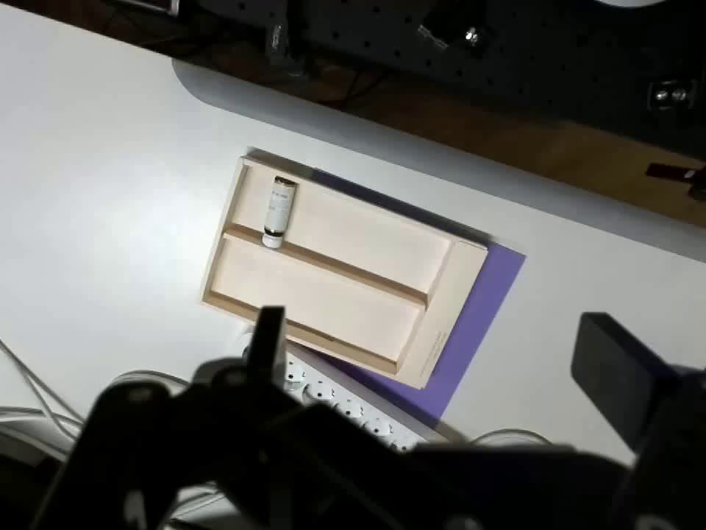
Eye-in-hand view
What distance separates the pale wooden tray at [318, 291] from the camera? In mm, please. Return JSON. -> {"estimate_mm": 633}
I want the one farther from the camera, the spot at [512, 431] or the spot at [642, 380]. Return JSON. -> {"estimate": "spot at [512, 431]"}
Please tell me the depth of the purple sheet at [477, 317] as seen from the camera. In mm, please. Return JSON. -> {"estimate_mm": 641}
